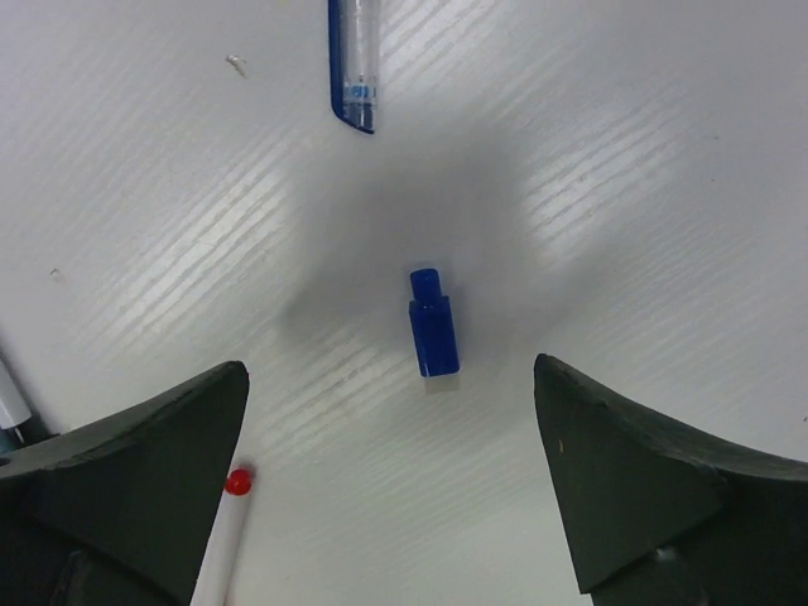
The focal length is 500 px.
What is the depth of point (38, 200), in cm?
15.2
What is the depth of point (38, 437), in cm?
17.9
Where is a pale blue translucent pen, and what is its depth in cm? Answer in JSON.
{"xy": [351, 18], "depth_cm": 13.2}
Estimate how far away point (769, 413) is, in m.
0.177
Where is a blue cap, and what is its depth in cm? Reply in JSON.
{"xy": [431, 312], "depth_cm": 15.4}
